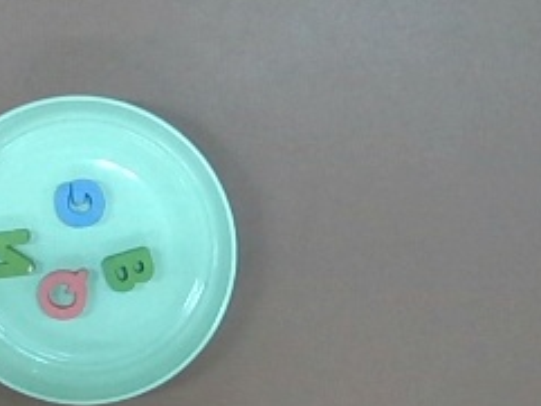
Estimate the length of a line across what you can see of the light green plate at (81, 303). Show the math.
Real size ~ 20.0 cm
Edge pixels: (79, 97), (79, 404)
Size in the image = 404 - 97 = 307 px
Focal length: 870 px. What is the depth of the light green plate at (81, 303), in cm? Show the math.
Depth = focal length * real size / size in the image = 870 * 20.0 / 307 = 56.7 cm
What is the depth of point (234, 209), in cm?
57.2
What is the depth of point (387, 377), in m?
0.589
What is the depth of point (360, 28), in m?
0.549
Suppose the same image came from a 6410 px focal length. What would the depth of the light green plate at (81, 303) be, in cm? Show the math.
Depth = focal length * real size / size in the image = 6410 * 20.0 / 307 = 417.6 cm
